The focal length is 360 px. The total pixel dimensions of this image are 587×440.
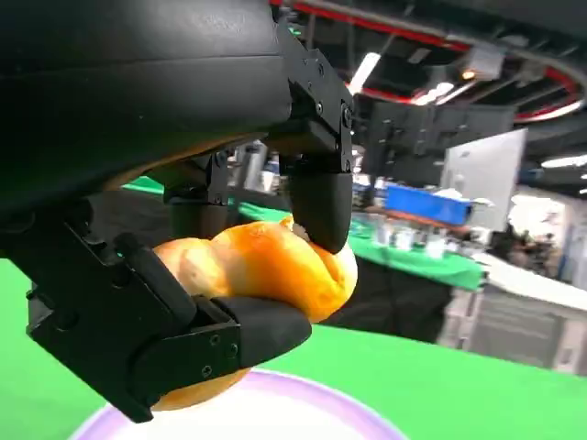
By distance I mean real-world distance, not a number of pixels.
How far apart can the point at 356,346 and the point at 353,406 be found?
0.186 meters

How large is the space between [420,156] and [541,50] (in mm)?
3236

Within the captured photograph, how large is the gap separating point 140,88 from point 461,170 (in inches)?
63.58

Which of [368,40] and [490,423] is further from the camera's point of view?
[368,40]

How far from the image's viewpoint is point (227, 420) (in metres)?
0.242

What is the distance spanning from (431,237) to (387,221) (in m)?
0.126

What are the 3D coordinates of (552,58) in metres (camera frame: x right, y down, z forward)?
(2.986, -1.928, 4.195)

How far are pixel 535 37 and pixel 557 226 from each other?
2.867m

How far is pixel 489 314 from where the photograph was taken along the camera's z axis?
3.216 feet

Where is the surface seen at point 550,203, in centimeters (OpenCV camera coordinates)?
(387.9, -28.3, 549.9)

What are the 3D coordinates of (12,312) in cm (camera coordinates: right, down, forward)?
(-27.0, 8.6, 33.7)

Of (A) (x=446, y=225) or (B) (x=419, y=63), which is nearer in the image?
(A) (x=446, y=225)

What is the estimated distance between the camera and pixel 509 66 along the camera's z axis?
4600mm

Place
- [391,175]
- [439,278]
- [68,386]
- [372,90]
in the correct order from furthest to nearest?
[372,90] > [391,175] > [439,278] > [68,386]

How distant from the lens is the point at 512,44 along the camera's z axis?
4.167 m

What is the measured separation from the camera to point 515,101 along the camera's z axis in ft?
17.963

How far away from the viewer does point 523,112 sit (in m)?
5.760

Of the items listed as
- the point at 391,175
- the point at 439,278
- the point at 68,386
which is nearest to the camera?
the point at 68,386

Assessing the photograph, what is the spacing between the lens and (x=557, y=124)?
215.97 inches

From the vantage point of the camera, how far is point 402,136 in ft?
7.782

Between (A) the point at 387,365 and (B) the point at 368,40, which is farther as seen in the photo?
(B) the point at 368,40

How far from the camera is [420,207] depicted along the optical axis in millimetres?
1038

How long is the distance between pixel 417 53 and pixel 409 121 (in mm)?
3967
